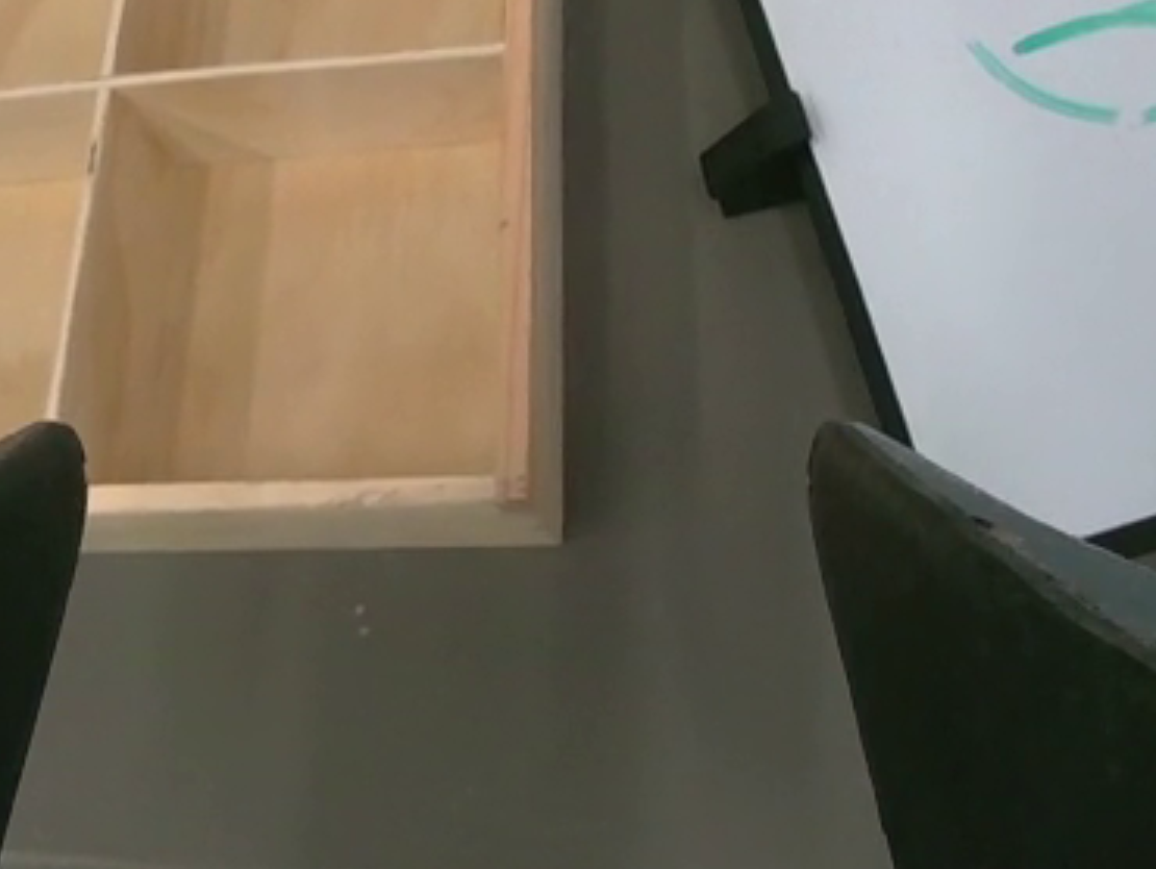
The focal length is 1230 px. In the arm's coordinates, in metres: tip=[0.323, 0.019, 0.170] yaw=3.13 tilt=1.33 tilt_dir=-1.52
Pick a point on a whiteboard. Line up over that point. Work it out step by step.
Whiteboard: at (1151, 185)
Spot straight below the gripper: (607, 649)
Error right in the image ≈ 0.116 m
Error up in the image ≈ 0.070 m
Image right, in the arm's axes = (cos(yaw), sin(yaw)) = (cos(3.13), sin(3.13)) = (-1.000, 0.012)
Image up, in the arm's axes = (-sin(yaw), cos(yaw)) = (-0.012, -1.000)
Move = error right × image right + error up × image up = 0.116 × (-1.000, 0.012) + 0.070 × (-0.012, -1.000) = (-0.117, -0.069) m
New position = tip + move = (0.323, 0.019) + (-0.117, -0.069) = (0.206, -0.050) m
Length of the move = √((-0.117)² + (-0.069)²) = 0.136 m
Lined up before the move (within 0.02 m)? 0.136 ≥ 0.02, so no
